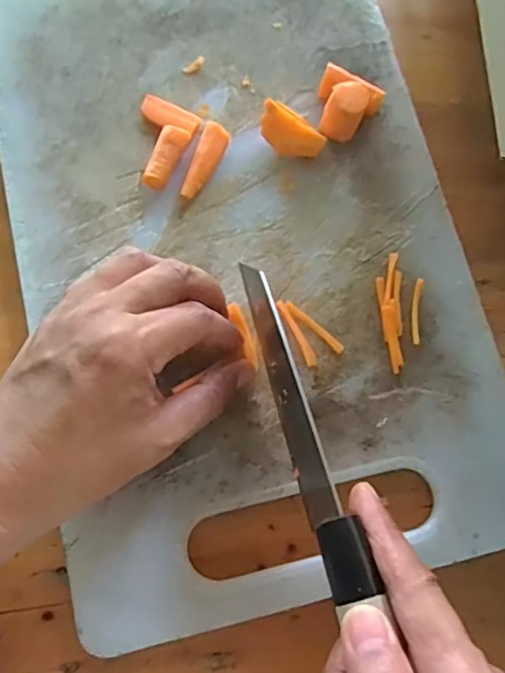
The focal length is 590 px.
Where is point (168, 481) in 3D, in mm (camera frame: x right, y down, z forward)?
(-43, 75, 302)

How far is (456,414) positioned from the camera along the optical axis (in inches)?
12.53

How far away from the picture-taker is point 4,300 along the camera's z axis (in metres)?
0.332

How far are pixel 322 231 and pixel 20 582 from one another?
25.0 cm

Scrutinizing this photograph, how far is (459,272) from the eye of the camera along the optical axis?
344mm

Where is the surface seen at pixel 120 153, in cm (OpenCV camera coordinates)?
(-7.8, -10.7, 35.7)

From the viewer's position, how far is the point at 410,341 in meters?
0.330

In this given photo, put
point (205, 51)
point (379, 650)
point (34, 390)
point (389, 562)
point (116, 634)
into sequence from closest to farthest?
point (379, 650), point (389, 562), point (34, 390), point (116, 634), point (205, 51)

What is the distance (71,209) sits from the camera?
34.2 cm

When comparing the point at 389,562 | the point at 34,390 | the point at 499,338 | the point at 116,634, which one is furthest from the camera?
the point at 499,338

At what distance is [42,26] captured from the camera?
37.9 centimetres

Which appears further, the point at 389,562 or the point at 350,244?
the point at 350,244

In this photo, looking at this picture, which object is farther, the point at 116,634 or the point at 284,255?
the point at 284,255

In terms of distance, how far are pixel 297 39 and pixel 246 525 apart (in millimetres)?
303

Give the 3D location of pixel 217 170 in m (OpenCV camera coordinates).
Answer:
(-0.021, -0.097, 0.354)

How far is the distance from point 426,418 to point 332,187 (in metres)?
0.148

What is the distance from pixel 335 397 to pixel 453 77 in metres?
0.240

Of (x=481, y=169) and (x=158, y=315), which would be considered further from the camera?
(x=481, y=169)

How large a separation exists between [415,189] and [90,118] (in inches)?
7.86

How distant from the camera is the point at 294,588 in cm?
28.7

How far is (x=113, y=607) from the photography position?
0.920 feet

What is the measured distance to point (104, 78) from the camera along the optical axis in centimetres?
37.1

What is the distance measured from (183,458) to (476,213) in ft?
0.780
